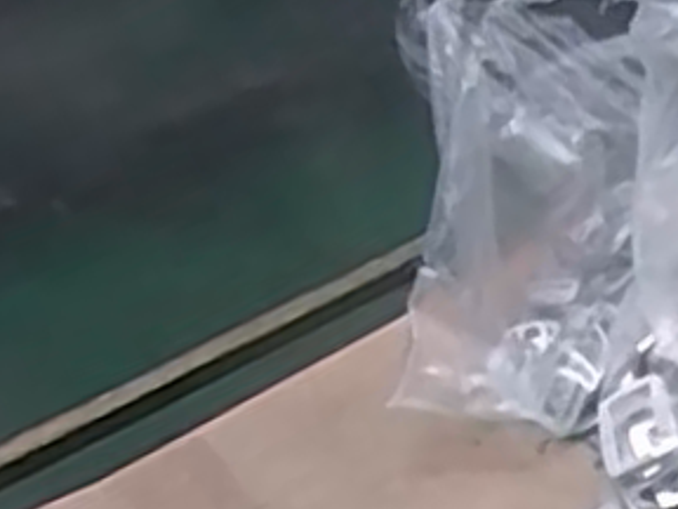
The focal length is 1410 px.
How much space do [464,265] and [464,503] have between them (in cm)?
11.9

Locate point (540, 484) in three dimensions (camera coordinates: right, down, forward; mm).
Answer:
(94, 107, 661)

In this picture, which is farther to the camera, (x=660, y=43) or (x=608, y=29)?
(x=608, y=29)

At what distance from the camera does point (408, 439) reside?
0.687 meters

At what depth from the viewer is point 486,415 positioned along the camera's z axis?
67.4cm

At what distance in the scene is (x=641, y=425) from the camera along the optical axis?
641mm

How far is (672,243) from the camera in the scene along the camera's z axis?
66.5 centimetres

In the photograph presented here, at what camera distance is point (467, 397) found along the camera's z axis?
67.1cm

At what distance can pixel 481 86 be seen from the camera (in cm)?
72.5

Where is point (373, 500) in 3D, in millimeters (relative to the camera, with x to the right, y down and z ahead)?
(16, 115, 669)

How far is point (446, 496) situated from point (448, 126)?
0.623 feet

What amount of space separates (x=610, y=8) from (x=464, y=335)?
21.5 centimetres

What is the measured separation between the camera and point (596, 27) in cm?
77.9

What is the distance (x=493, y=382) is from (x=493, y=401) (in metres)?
0.019

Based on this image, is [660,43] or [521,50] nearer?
[660,43]

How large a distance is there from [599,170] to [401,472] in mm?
205

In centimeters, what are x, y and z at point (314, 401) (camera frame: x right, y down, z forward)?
(-1.2, 7.6, 73.7)

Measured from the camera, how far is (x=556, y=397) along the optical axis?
689 millimetres

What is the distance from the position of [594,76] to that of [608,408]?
194mm

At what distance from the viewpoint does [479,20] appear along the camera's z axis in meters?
0.765
